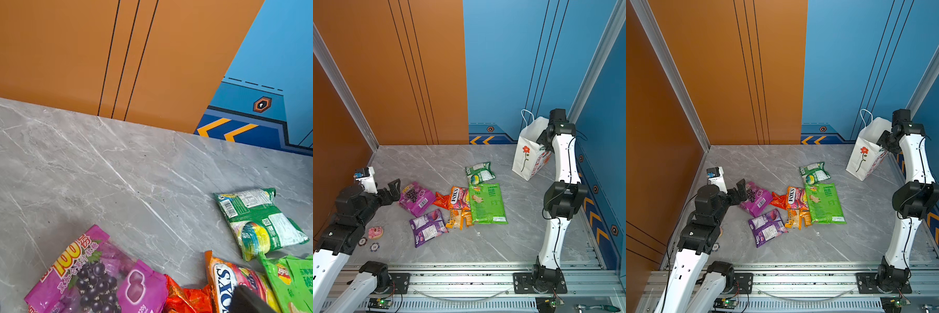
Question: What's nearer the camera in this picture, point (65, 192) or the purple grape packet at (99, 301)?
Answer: The purple grape packet at (99, 301).

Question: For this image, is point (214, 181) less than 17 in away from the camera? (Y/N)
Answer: N.

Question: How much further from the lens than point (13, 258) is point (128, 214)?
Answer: About 4.8 in.

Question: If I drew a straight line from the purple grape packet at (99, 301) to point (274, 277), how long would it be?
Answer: About 11.3 in.

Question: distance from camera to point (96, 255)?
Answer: About 12.2 in.

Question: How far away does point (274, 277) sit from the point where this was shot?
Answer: About 16.5 in.

